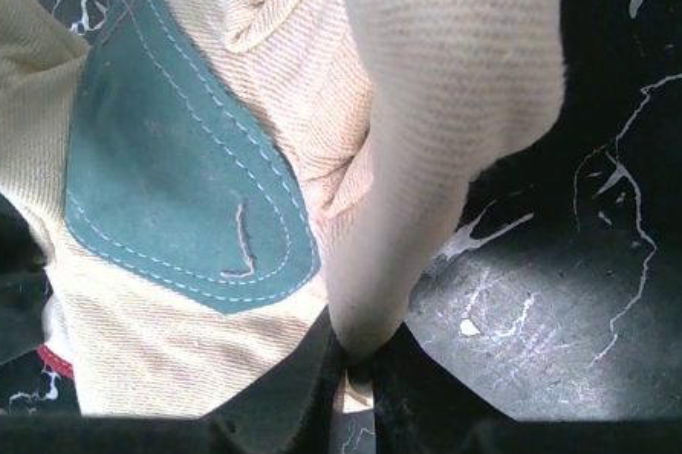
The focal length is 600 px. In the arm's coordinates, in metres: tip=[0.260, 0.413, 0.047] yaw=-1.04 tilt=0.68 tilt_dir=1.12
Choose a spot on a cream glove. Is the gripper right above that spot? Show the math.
Cream glove: at (326, 28)
Going straight down, the gripper lands at: (406, 275)
Offset right in the image ≈ 0.001 m
Offset up in the image ≈ 0.068 m
Image right, in the arm's axes = (cos(yaw), sin(yaw)) = (cos(-1.04), sin(-1.04)) = (0.506, -0.862)
Image up, in the arm's axes = (-sin(yaw), cos(yaw)) = (0.862, 0.506)
Move = offset right × image right + offset up × image up = 0.001 × (0.506, -0.862) + 0.068 × (0.862, 0.506) = (0.059, 0.034) m
New position = tip + move = (0.260, 0.413) + (0.059, 0.034) = (0.319, 0.447) m
Length of the move = √(0.059² + 0.034²) = 0.068 m
Lined up (within 0.02 m)? 0.068 ≥ 0.02, so no
